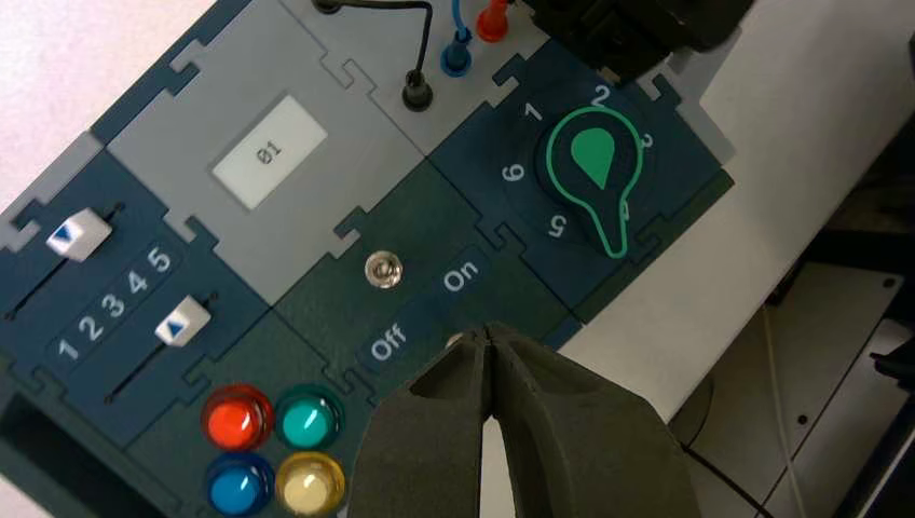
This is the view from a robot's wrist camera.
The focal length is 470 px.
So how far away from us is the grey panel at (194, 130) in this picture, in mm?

The grey panel at (194, 130) lies at roughly 205 mm from the camera.

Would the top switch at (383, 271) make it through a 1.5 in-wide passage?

yes

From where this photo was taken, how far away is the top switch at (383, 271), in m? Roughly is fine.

From where the picture was taken, the top switch at (383, 271) is about 0.22 m away.

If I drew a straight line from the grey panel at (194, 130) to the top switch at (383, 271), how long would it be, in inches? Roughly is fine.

Between the grey panel at (194, 130) and the top switch at (383, 271), the distance is 4 in.

